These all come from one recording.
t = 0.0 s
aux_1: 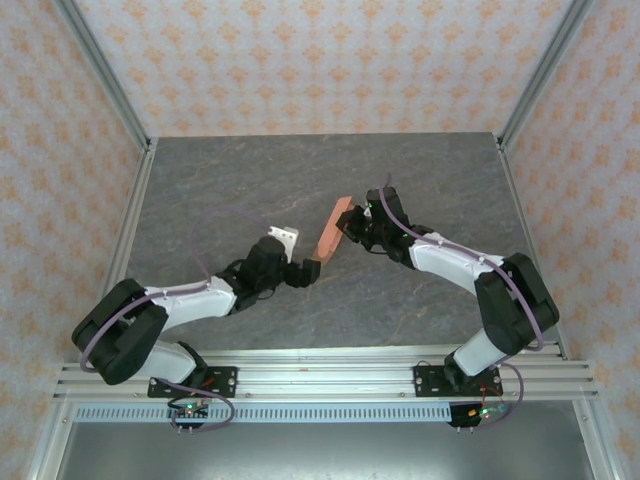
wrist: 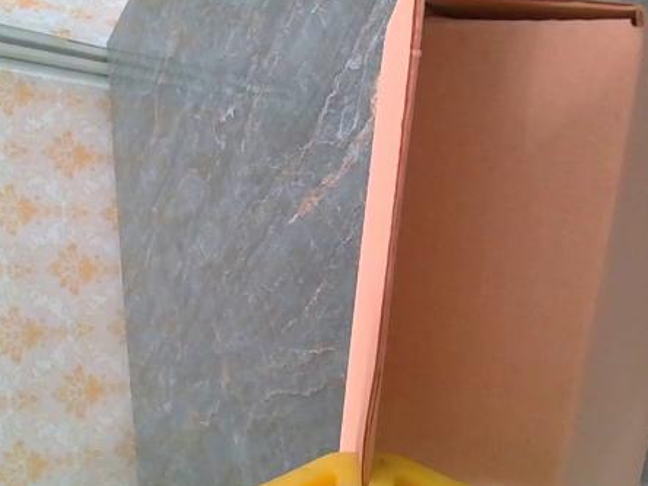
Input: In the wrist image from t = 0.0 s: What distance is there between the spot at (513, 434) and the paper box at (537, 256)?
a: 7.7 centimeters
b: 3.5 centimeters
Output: b
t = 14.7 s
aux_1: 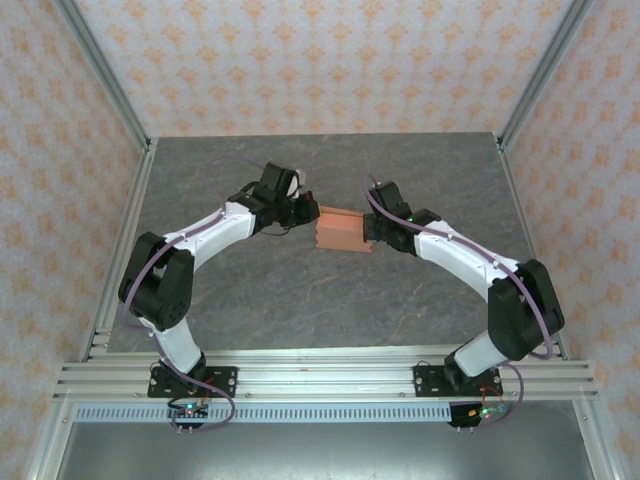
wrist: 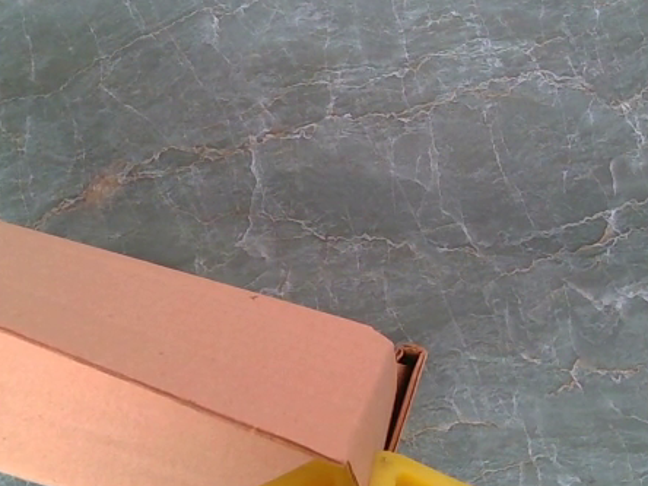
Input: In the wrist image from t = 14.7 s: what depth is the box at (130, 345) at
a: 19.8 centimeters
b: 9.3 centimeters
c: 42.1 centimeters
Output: b
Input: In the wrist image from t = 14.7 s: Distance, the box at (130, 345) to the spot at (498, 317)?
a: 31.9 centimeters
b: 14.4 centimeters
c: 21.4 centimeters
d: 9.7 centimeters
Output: b
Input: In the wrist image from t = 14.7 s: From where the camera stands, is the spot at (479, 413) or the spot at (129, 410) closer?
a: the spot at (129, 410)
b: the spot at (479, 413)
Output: a
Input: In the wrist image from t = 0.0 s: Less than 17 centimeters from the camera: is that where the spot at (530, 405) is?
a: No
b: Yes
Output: b
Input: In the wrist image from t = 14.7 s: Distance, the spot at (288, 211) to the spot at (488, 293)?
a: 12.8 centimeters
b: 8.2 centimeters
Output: b
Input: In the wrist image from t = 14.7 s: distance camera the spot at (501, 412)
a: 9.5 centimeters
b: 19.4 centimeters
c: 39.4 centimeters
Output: b
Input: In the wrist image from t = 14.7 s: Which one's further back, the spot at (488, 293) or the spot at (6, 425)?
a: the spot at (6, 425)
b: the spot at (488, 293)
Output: b
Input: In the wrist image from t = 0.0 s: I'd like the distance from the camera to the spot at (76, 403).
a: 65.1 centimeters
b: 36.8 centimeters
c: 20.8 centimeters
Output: a
